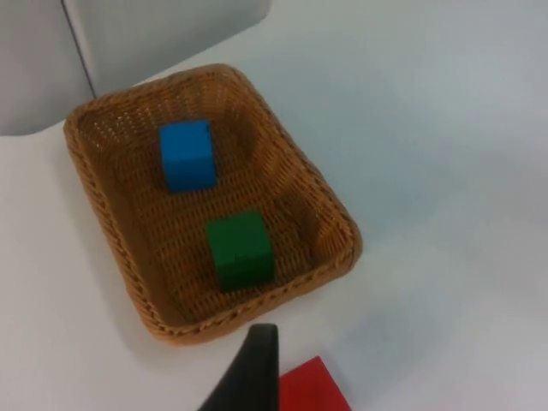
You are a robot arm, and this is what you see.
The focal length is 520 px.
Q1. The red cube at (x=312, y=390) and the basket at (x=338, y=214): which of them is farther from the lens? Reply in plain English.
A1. The basket is the farther one.

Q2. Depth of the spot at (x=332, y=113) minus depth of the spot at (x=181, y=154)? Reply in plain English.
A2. Around 12.6cm, I think.

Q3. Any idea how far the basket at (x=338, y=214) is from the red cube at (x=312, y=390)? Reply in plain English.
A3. About 15.2cm, straight-line.

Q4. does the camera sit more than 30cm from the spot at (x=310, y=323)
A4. yes

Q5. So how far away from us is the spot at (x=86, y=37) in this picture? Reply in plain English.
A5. Somewhere near 60.0cm.

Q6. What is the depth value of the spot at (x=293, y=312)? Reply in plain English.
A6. 48.2cm from the camera.

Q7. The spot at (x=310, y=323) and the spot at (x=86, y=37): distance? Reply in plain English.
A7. 40.6cm

